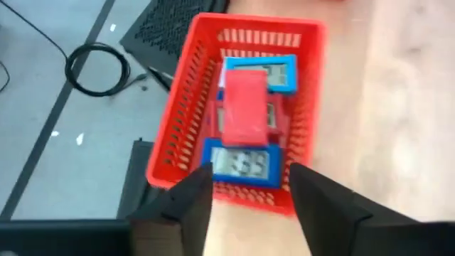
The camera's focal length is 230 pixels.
Along the tool axis, the red block seen at 245,130 sits beyond the tool tip by 0.059 m.
